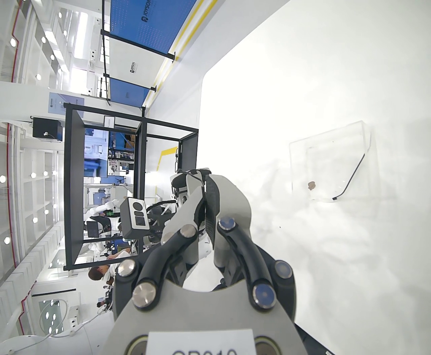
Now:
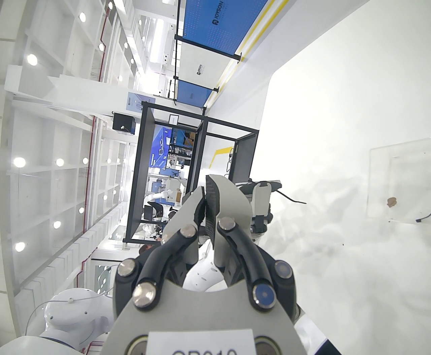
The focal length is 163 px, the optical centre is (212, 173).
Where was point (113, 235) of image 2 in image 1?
[53, 262]
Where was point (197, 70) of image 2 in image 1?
[130, 68]
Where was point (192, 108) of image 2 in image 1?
[130, 108]
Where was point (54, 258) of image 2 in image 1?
out of view
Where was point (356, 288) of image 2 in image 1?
[295, 263]
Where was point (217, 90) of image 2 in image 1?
[154, 89]
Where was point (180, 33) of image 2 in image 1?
[107, 28]
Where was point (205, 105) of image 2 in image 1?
[144, 104]
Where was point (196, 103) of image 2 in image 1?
[134, 102]
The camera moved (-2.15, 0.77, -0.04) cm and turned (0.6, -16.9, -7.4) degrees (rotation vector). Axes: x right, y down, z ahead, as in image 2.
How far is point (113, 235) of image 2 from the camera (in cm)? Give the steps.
Match in image 1: (53, 262)
Lens distortion: too large to triangulate
Estimated depth ≈ 494.1 cm
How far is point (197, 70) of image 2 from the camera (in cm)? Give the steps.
Match in image 1: (130, 68)
Lens distortion: too large to triangulate
Estimated depth ≈ 370.4 cm
